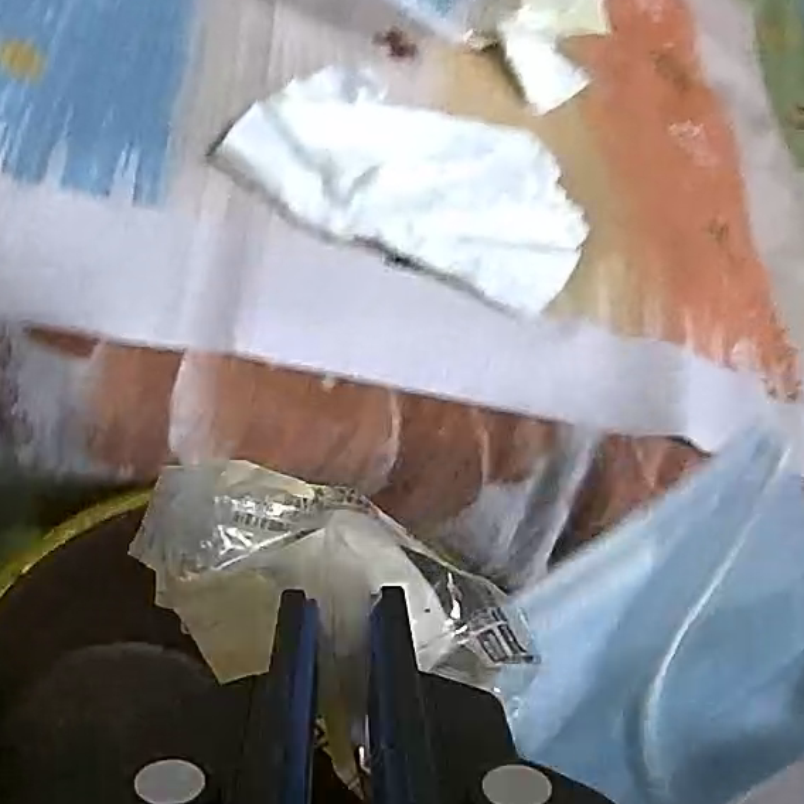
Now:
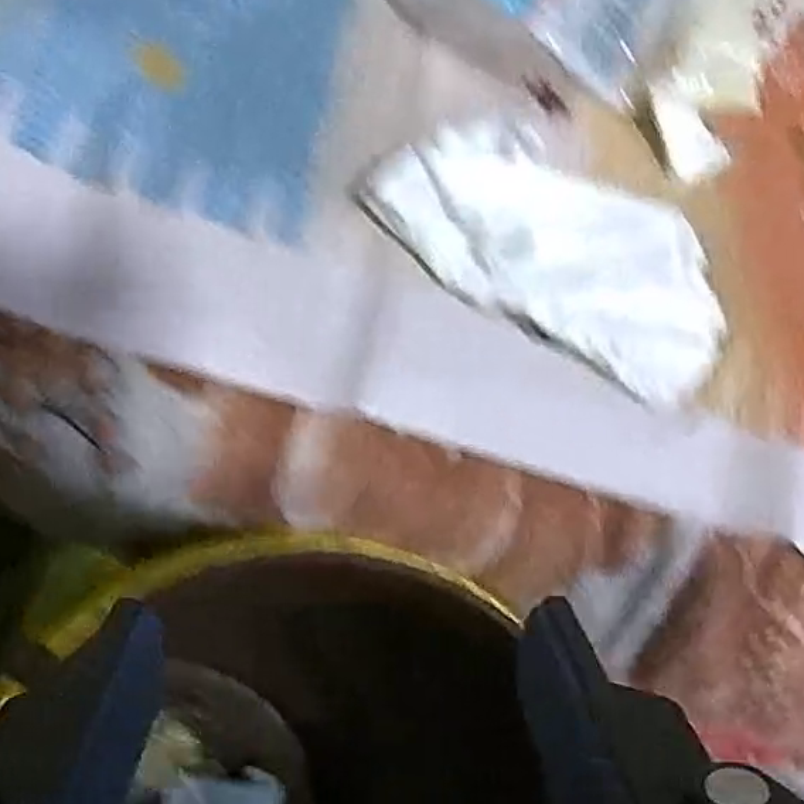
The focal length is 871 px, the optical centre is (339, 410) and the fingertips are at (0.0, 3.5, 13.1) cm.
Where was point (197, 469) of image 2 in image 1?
[92, 427]
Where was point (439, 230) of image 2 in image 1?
[292, 174]
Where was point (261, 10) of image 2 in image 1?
out of view
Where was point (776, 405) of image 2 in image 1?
[654, 310]
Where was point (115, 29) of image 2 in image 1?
out of view
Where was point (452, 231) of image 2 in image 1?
[305, 174]
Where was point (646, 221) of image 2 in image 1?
[496, 145]
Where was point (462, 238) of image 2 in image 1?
[315, 179]
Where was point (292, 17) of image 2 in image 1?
out of view
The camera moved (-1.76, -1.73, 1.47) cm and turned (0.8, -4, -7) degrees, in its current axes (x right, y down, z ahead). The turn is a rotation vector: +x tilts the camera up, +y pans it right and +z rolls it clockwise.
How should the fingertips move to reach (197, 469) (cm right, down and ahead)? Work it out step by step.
In image 1: (92, 427)
Lens distortion: small
Corrected for the turn = (92, 427) rotated by (-0.8, 4, 7) degrees = (155, 413)
Parallax in y = 413 - 469 = -56 px
Pixels from centre = 413 - 410 = 3 px
Depth = (focal length * move down - pixels from centre * move ahead) / parallax = (871 * (-1.73) - 3 * 1.47) / (-56) = (-1506.83 - 4.41) / (-56) = -1511.24 / (-56) = 27.0 cm
Right of the camera = (x - centre x) * depth / focal length = (197 - 339) * 27.0 / 871 = -4.4 cm
Down from the camera = (y - centre y) * depth / focal length = (469 - 410) * 27.0 / 871 = 1.8 cm
From the fingertips = (right, down, depth) - fingertips = (-4.4, 1.8, 27.0) - (0.0, 3.5, 13.1) = (-4.4, -1.7, 13.9) cm
Between the fingers? no
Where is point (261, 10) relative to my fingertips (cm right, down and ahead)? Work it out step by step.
In image 1: out of view, so can't triangulate
Depth ~ 29.2 cm
Right of the camera ~ -2.8 cm
Down from the camera ~ -14.5 cm
From the fingertips = (right, down, depth) - fingertips = (-2.8, -14.5, 29.2) - (0.0, 3.5, 13.1) = (-2.8, -18.0, 16.1) cm
Between the fingers? no
